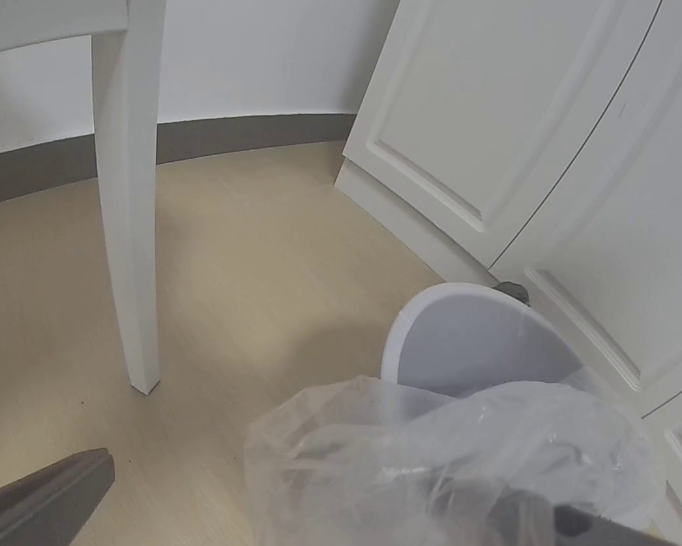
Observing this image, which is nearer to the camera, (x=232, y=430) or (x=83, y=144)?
(x=232, y=430)

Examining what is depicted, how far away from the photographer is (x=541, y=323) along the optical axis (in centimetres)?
27.5

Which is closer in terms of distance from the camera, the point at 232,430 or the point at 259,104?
the point at 232,430

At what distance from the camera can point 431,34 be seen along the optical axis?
0.545 m

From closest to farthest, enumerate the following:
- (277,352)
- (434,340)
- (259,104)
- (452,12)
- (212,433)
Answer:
(434,340) → (212,433) → (277,352) → (452,12) → (259,104)

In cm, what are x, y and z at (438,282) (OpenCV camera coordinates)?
(20.3, 1.8, 70.5)

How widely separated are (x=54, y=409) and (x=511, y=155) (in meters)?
0.740

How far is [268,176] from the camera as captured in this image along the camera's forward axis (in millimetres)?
757

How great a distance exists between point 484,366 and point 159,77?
331mm

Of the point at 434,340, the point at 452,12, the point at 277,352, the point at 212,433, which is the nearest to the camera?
the point at 434,340

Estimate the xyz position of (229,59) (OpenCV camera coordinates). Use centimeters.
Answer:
(-20.7, -44.4, 59.8)

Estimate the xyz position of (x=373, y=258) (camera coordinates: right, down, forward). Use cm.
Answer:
(6.5, -2.8, 67.3)

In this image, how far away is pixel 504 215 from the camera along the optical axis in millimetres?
583

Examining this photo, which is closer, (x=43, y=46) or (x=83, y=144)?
(x=43, y=46)

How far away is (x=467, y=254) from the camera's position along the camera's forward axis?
0.658 meters

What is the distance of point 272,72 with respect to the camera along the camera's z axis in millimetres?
703

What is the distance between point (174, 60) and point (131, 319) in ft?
1.755

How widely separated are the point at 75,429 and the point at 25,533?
32.0 centimetres

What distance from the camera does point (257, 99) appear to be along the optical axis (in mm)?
725

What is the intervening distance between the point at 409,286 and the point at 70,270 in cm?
58.3

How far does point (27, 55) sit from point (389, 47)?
634mm

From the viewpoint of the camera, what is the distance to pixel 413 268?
704 mm

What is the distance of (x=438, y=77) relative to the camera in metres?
0.570
